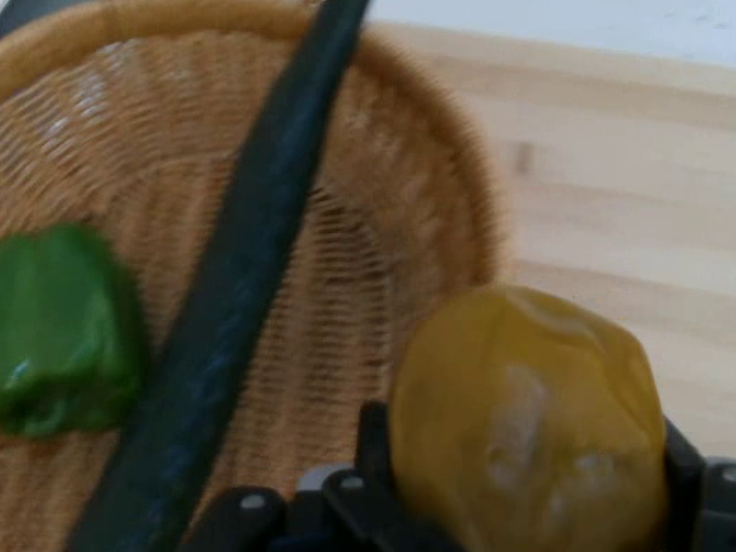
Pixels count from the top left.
Please give distance of the surface at (x=549, y=185) from the surface at (x=381, y=204). In cm, please. Just the number.
=> 8.8
which of the surface at (x=440, y=6) and the surface at (x=85, y=28) does the camera see from farther away
=> surface at (x=440, y=6)
Tell me how far into the scene the surface at (x=381, y=204) sits, measured from the camera. In cm, please. Just the number.
=> 41.2
Can you tell how far the surface at (x=549, y=185) is from the camera (cm)? Just the number.
=> 43.2
How much distance lies between the surface at (x=243, y=21) and the surface at (x=85, y=28), point to point (cm)? Just the number.
=> 7.2
Work out how far the surface at (x=243, y=21) is from the camera's viewpoint. In cm, please. Just the number.
=> 39.7
Quick one: depth of the surface at (x=598, y=305) (cm)? Just the number.
=> 39.9
What distance separates the surface at (x=41, y=63) from the camera (cm)? Just the number.
=> 38.8
